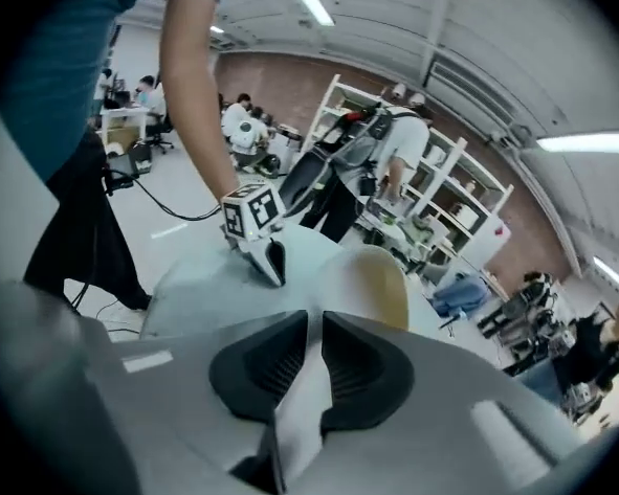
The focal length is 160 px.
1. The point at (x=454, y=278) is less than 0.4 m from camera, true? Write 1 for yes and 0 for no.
0
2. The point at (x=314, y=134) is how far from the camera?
roughly 2075 mm
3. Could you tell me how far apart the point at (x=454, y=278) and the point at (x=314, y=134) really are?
roughly 2504 mm
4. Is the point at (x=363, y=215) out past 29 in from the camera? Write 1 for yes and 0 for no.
1
